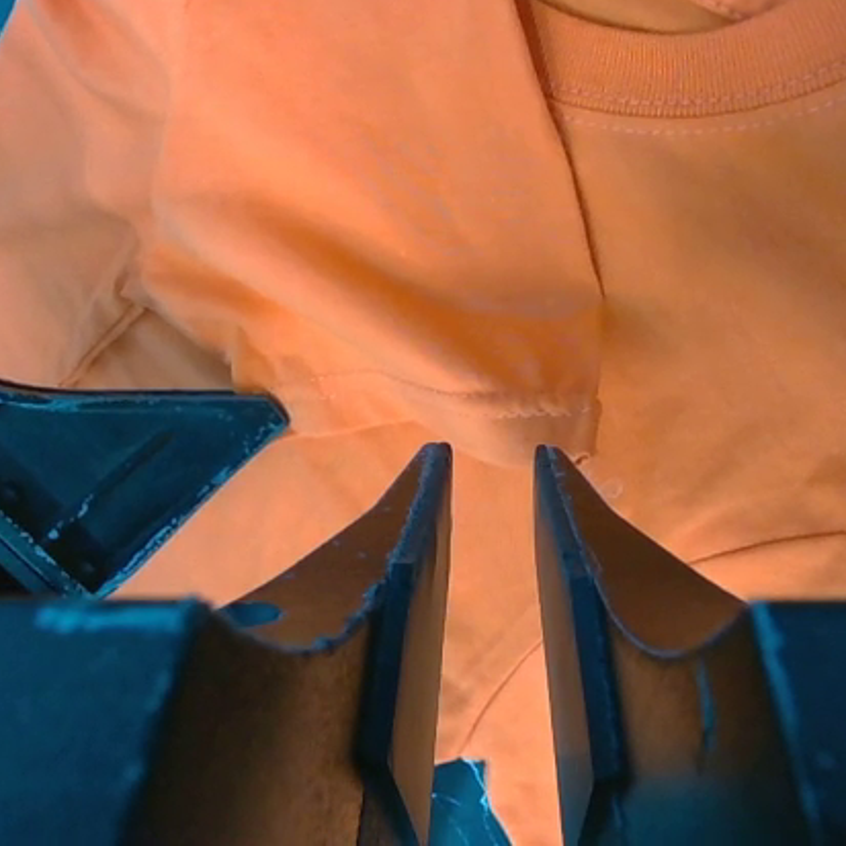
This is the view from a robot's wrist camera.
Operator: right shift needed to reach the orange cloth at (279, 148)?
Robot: Nope
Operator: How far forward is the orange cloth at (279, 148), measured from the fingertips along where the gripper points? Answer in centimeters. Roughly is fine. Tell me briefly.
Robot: The gripper's remaining advance to be level with the orange cloth at (279, 148) is 11 centimeters.
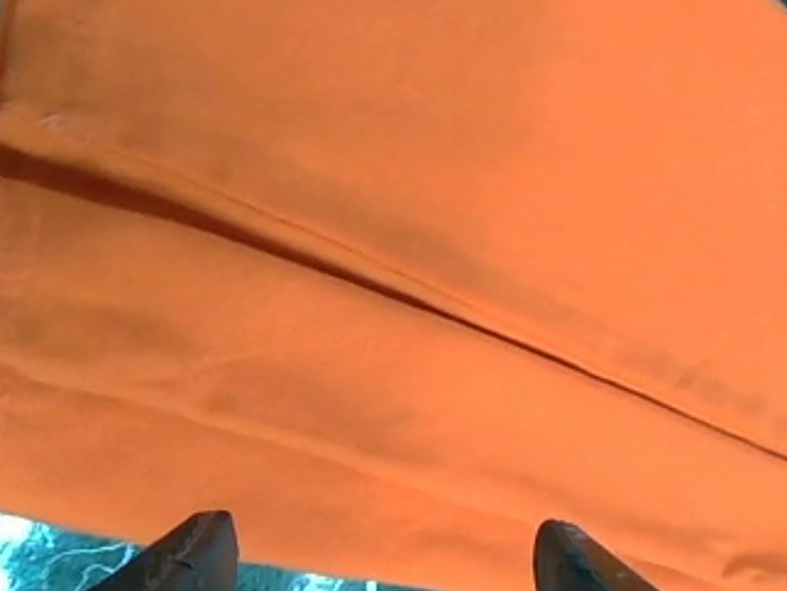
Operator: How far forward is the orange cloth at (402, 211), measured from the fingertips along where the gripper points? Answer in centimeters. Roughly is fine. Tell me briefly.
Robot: The gripper's remaining advance to be level with the orange cloth at (402, 211) is 11 centimeters.
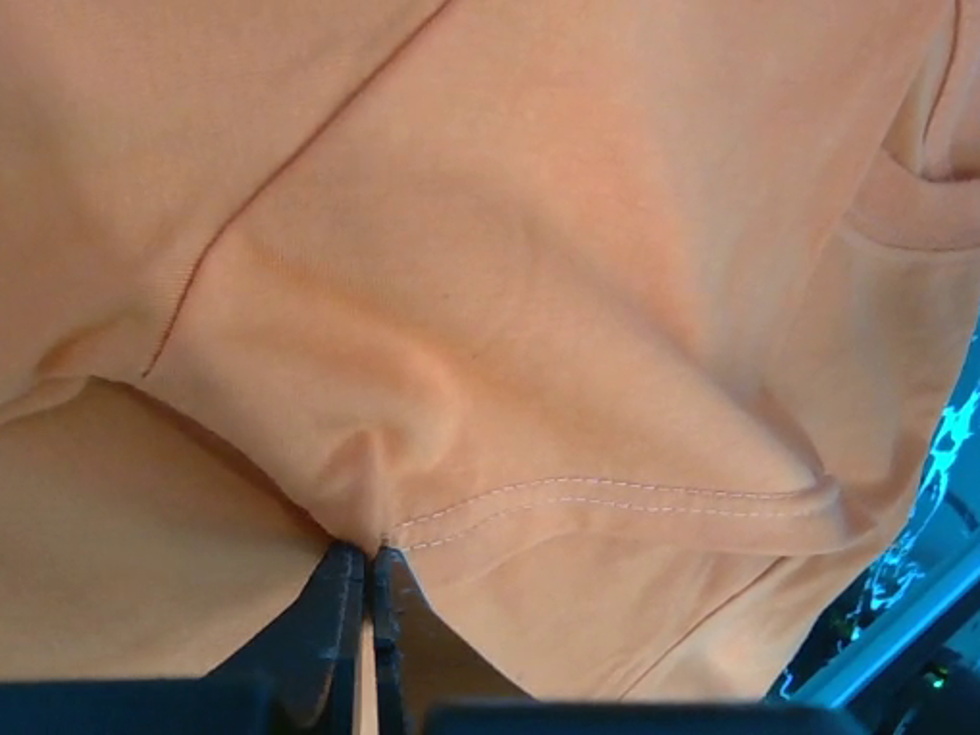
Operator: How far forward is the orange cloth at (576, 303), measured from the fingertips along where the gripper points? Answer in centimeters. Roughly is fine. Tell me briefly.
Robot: The gripper's remaining advance to be level with the orange cloth at (576, 303) is 4 centimeters.
